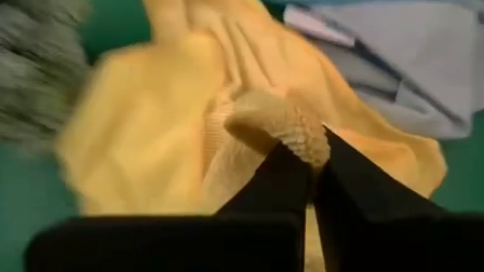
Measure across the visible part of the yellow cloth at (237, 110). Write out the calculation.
Physical span ≈ 22.8 cm
Endpoints: (100, 60), (438, 184)
Span in the image = √((438 - 100)² + (184 - 60)²) = 360 px
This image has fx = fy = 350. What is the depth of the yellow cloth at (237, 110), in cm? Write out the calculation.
Distance from the camera = focal length · physical span / span in the image = 350 · 22.8 / 360 = 22.2 cm
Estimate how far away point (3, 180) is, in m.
0.266
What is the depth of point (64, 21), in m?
0.184
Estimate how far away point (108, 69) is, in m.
0.228
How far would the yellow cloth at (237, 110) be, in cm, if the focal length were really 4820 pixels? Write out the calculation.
Distance from the camera = focal length · physical span / span in the image = 4820 · 22.8 / 360 = 305.3 cm
